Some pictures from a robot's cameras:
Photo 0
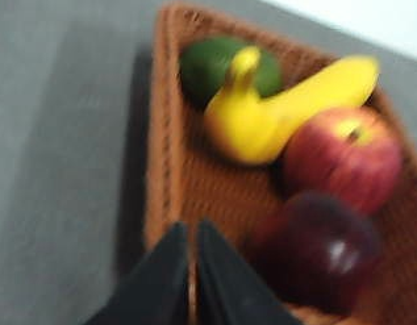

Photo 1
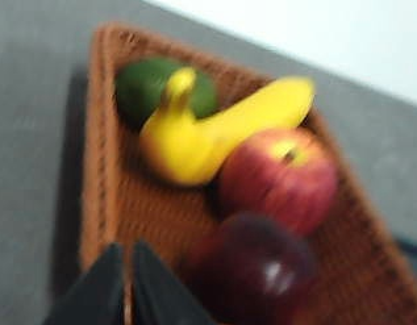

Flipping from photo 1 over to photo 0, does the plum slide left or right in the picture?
right
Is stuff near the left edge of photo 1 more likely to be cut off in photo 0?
no
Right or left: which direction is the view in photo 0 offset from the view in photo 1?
left
